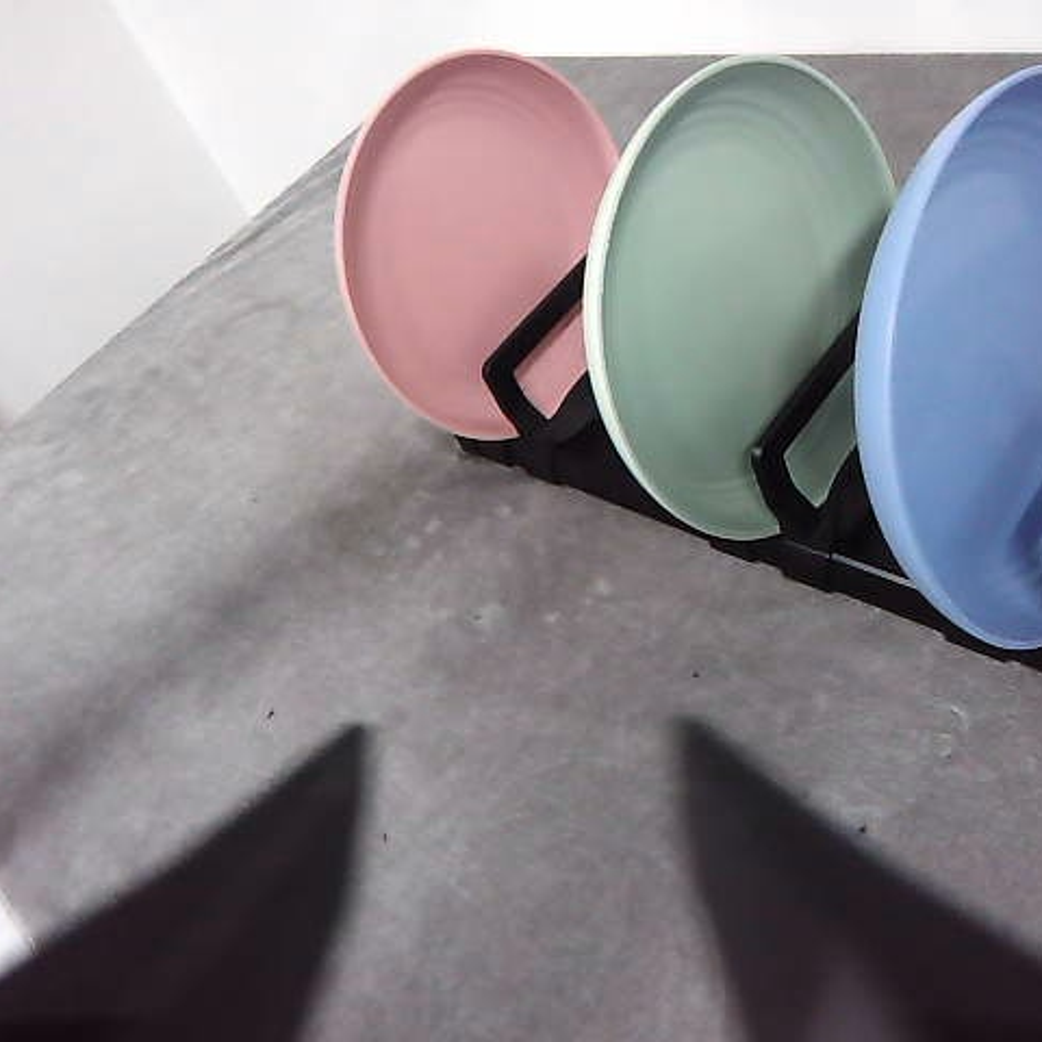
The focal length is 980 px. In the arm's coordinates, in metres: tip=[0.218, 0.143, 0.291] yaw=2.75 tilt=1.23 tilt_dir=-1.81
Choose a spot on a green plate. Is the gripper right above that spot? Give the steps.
Green plate: at (752, 185)
Going straight down, the gripper lands: below the image
Error right in the image ≈ 0.064 m
Error up in the image ≈ 0.341 m
Image right, in the arm's axes = (cos(yaw), sin(yaw)) = (cos(2.75), sin(2.75)) = (-0.924, 0.382)
Image up, in the arm's axes = (-sin(yaw), cos(yaw)) = (-0.382, -0.924)
Move = error right · image right + error up · image up = 0.064 · (-0.924, 0.382) + 0.341 · (-0.382, -0.924) = (-0.189, -0.291) m
Goal = tip + move = (0.218, 0.143) + (-0.189, -0.291) = (0.029, -0.148) m
Length of the move = √((-0.189)² + (-0.291)²) = 0.347 m
Lined up (within 0.02 m)? 0.347 ≥ 0.02, so no
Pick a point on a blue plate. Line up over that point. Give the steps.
Blue plate: at (1023, 313)
Going straight down, the gripper lands: below the image
Error right in the image ≈ 0.140 m
Error up in the image ≈ 0.253 m
Image right, in the arm's axes = (cos(yaw), sin(yaw)) = (cos(2.75), sin(2.75)) = (-0.924, 0.382)
Image up, in the arm's axes = (-sin(yaw), cos(yaw)) = (-0.382, -0.924)
Move = error right · image right + error up · image up = 0.140 · (-0.924, 0.382) + 0.253 · (-0.382, -0.924) = (-0.226, -0.180) m
Goal = tip + move = (0.218, 0.143) + (-0.226, -0.180) = (-0.008, -0.037) m
Length of the move = √((-0.226)² + (-0.180)²) = 0.289 m
Lined up before moving (within 0.02 m)? 0.289 ≥ 0.02, so no
